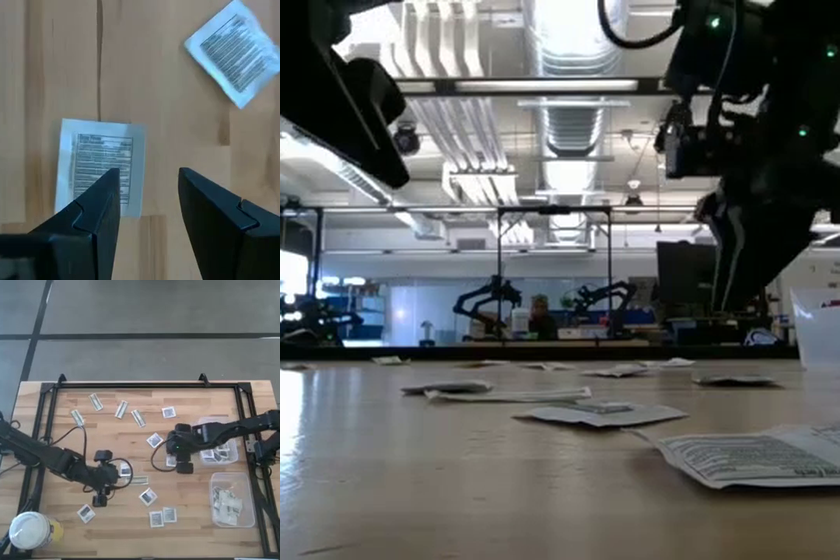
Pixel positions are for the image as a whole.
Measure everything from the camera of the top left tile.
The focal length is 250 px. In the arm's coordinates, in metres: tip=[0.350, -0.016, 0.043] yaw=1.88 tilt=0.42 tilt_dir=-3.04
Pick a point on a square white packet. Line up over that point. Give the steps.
Square white packet: pixel (102, 164)
Where the gripper would land: (140, 171)
Gap right in the image ≈ -0.024 m
Gap up in the image ≈ 0.004 m
Image right, in the arm's axes = (cos(yaw), sin(yaw)) = (cos(1.88), sin(1.88)) = (-0.304, 0.953)
Image up, in the arm's axes = (-sin(yaw), cos(yaw)) = (-0.953, -0.304)
Move = gap right × image right + gap up × image up = -0.024 × (-0.304, 0.953) + 0.004 × (-0.953, -0.304) = (0.003, -0.024) m
Goal = tip + move = (0.350, -0.016) + (0.003, -0.024) = (0.353, -0.040) m
Distance to move = √(0.003² + (-0.024)²) = 0.024 m
Lined up before the move (within 0.02 m)? 0.024 ≥ 0.02, so no
